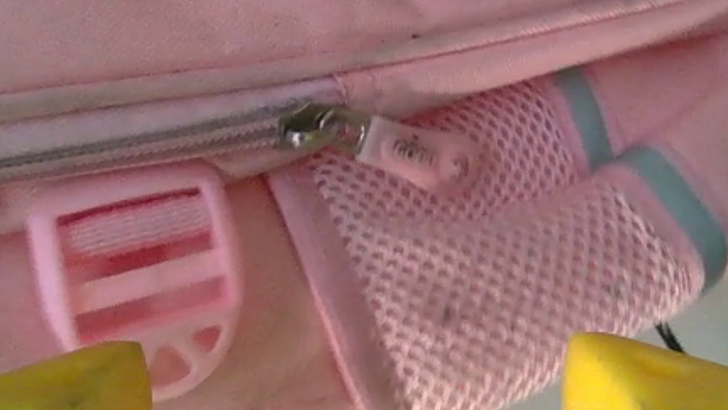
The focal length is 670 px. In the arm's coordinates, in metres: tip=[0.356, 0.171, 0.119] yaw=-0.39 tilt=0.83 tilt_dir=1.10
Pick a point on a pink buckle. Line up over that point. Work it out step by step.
Pink buckle: pixel (136, 254)
Where the gripper would land: (334, 374)
Gap right in the picture: about -0.038 m
Gap up in the picture: about 0.021 m
Picture right, in the arm's axes = (cos(yaw), sin(yaw)) = (cos(-0.39), sin(-0.39)) = (0.925, -0.380)
Picture up, in the arm's axes = (-sin(yaw), cos(yaw)) = (0.380, 0.925)
Move = gap right * picture right + gap up * picture up = -0.038 * (0.925, -0.380) + 0.021 * (0.380, 0.925) = (-0.027, 0.034) m
Goal = tip + move = (0.356, 0.171) + (-0.027, 0.034) = (0.329, 0.205) m
Length of the move = sqrt((-0.027)^2 + 0.034^2) = 0.043 m
Lined up before the move (within 0.02 m)? 0.043 >= 0.02, so no
